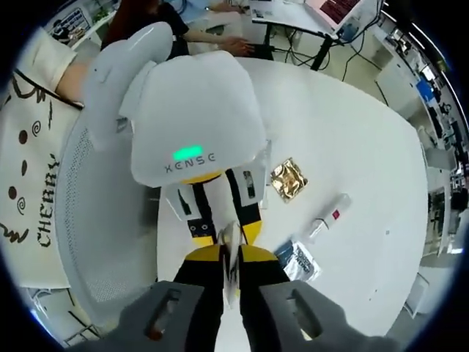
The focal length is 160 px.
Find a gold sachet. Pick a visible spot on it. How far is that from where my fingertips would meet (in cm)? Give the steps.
Where the fingertips would meet: at (245, 239), depth ≈ 12.8 cm
Gold sachet: at (288, 179), depth ≈ 28.0 cm
Ahead = object depth − fingertip depth = 28.0 − 12.8 = 15.2 cm
Right of the fingertips ≈ 9.4 cm
Down from the fingertips ≈ -5.0 cm
Total distance = √(ahead² + right² + down²) = √(15.2² + 9.4² + (-5.0)²) = 18.6 cm
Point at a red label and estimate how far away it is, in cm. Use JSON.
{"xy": [336, 214], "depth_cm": 23.9}
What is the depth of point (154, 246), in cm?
27.1
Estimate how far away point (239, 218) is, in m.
0.150
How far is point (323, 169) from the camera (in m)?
0.286
